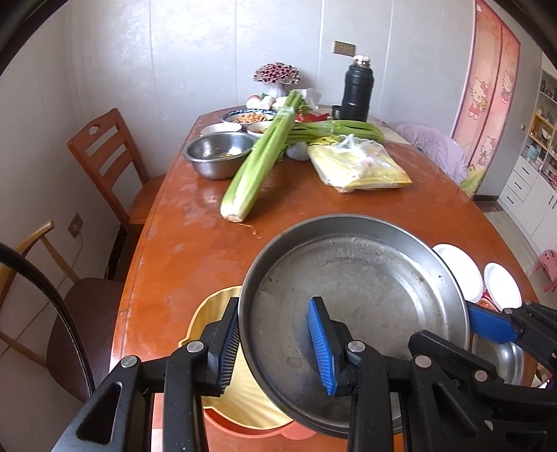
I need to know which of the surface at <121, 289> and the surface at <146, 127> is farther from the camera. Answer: The surface at <146, 127>
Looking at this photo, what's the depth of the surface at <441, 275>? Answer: About 12.3 centimetres
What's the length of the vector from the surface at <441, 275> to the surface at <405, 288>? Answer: About 2.8 centimetres
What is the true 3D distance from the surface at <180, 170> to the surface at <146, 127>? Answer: About 71.1 centimetres
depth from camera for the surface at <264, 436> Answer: About 13.7 centimetres
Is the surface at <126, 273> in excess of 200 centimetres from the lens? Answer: No
